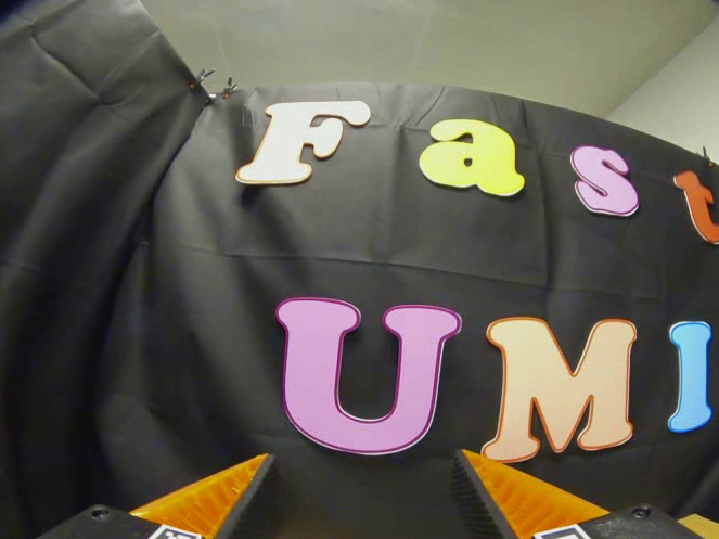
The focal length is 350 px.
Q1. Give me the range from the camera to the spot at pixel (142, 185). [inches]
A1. Around 23 in.

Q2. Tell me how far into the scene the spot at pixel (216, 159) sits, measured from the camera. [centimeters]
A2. 68 cm or so.

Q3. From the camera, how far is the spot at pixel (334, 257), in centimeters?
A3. Somewhere near 57 cm.

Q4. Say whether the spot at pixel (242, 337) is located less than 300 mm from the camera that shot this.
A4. nope

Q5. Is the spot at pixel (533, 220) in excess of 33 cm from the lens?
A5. yep

